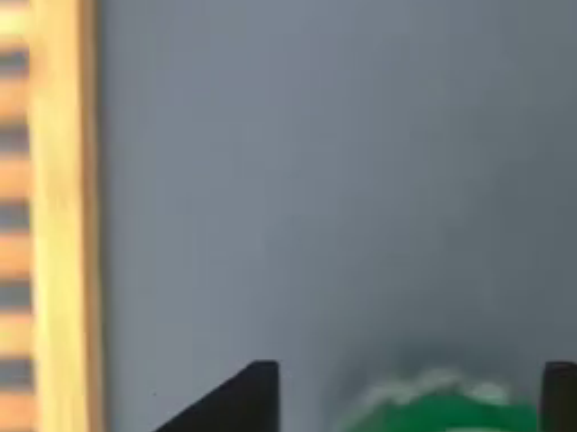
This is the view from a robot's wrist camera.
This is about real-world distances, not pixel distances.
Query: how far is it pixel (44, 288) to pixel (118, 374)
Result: ~4.0 cm
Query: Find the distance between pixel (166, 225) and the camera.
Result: Roughly 26.1 cm.
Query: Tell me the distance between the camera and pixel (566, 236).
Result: I'd estimate 24.9 cm.
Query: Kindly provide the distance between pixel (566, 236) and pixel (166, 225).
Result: ~14.0 cm
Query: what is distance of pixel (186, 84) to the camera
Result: The depth is 26.5 cm.
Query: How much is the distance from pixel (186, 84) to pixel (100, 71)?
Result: My estimate is 3.1 cm.
